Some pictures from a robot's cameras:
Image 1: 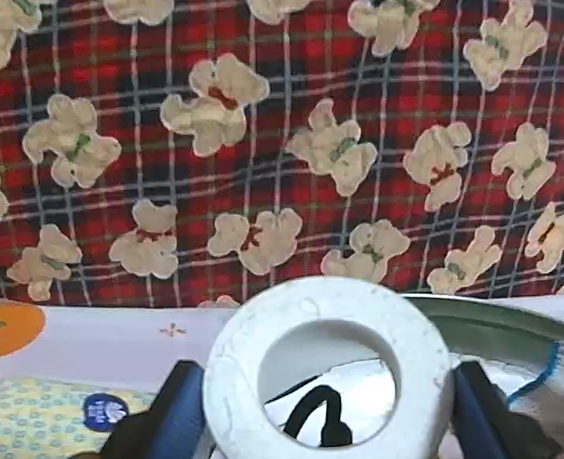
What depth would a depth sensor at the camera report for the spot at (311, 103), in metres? ~0.343 meters
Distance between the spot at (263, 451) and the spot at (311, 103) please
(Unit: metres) ~0.280 meters
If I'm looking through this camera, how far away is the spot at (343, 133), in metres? ~0.363 meters
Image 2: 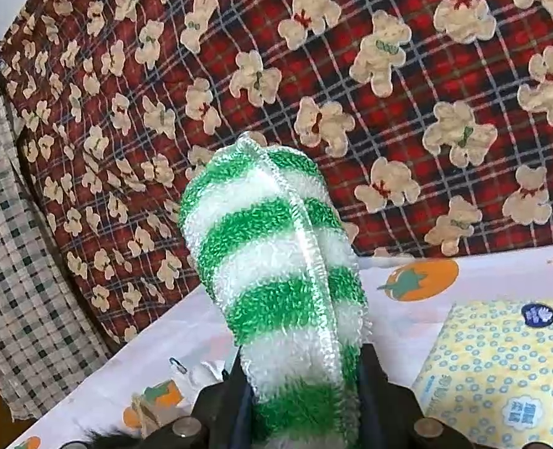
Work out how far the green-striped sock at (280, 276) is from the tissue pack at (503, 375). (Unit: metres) ~0.141 meters
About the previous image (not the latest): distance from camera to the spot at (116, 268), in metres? ~0.383 meters
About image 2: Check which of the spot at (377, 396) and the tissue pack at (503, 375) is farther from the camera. The tissue pack at (503, 375)
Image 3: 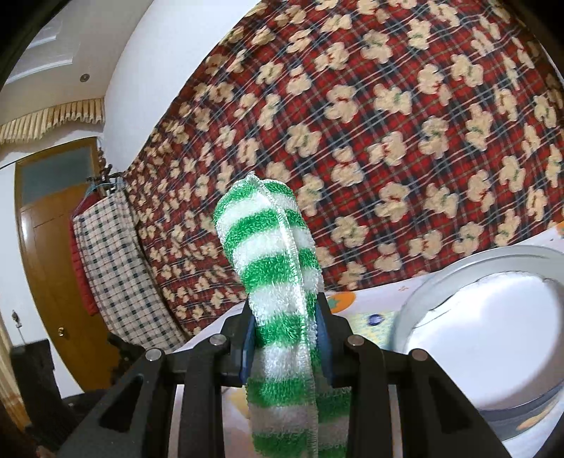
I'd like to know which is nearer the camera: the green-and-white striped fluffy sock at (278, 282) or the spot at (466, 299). The green-and-white striped fluffy sock at (278, 282)
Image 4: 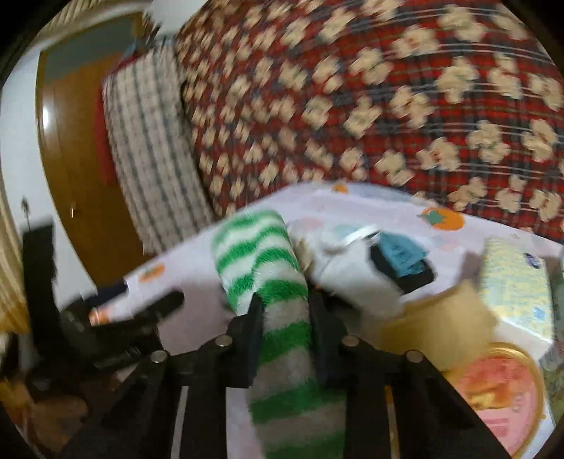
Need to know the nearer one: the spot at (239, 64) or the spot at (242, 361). The spot at (242, 361)
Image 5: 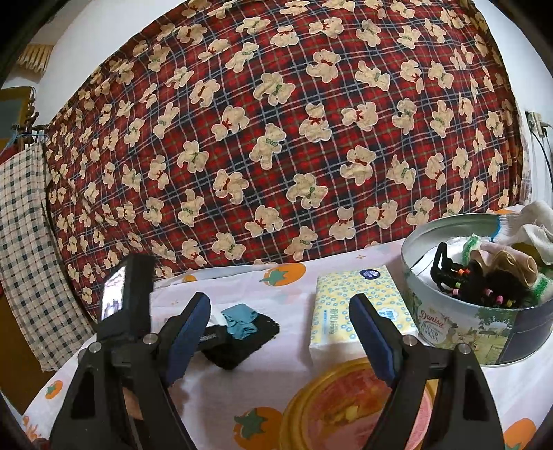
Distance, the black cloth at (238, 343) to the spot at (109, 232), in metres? ~0.586 meters
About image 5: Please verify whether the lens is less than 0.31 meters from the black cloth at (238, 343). Yes
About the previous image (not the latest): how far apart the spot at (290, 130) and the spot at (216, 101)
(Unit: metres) ~0.407 meters
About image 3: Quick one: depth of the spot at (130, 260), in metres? ~0.908 meters
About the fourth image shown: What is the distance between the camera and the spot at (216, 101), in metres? ~0.661 meters
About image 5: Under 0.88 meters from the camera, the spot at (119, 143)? Yes
